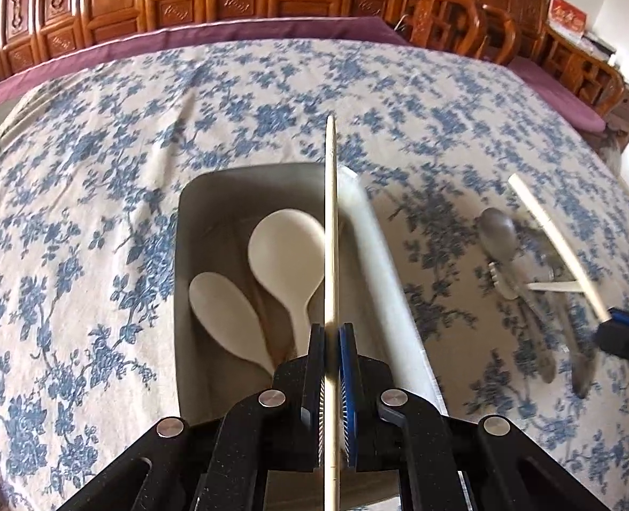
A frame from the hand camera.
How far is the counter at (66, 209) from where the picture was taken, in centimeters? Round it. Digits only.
25

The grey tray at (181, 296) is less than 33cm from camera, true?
Yes.

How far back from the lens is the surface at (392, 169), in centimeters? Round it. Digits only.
31

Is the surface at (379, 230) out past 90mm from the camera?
Yes.

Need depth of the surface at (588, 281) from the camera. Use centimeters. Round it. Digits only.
12

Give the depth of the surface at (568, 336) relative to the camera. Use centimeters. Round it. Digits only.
22

